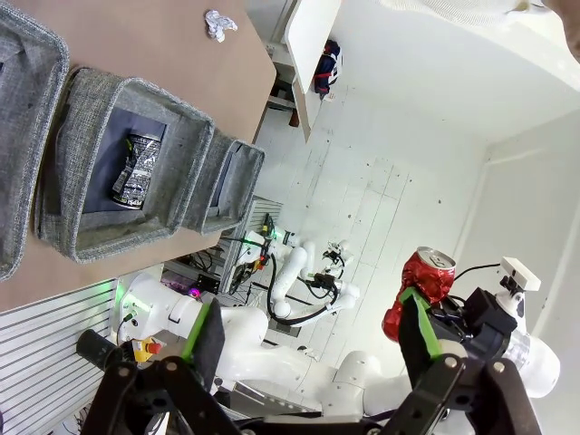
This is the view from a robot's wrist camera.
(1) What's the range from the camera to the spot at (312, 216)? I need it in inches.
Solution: About 147.0 inches from the camera.
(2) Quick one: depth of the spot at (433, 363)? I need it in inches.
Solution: It's about 3.8 inches away.
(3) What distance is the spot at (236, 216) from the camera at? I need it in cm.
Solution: Close to 93.3 centimetres.
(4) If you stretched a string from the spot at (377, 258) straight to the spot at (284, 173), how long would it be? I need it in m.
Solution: 1.443 metres
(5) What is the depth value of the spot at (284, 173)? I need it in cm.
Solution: Looks like 374.7 centimetres.
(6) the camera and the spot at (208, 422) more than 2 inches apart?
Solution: Yes
